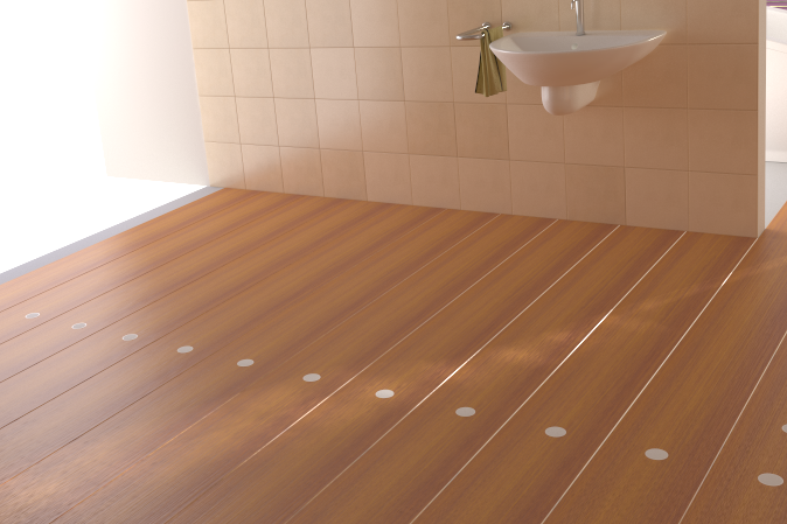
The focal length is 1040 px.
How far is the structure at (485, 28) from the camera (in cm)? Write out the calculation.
Opposite edges: (455, 37), (510, 22)
Real size ≈ 25.0 cm
Size in pixels = √((510 − 455)² + (37 − 22)²) = 57 px
Depth = focal length × real size / size in pixels = 1040 × 25.0 / 57 = 456.1 cm
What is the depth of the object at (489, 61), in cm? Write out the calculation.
Opposite edges: (488, 28), (490, 96)
Real size ≈ 29.9 cm
Size in pixels = √((490 − 488)² + (96 − 28)²) = 68 px
Depth = focal length × real size / size in pixels = 1040 × 29.9 / 68 = 457.3 cm
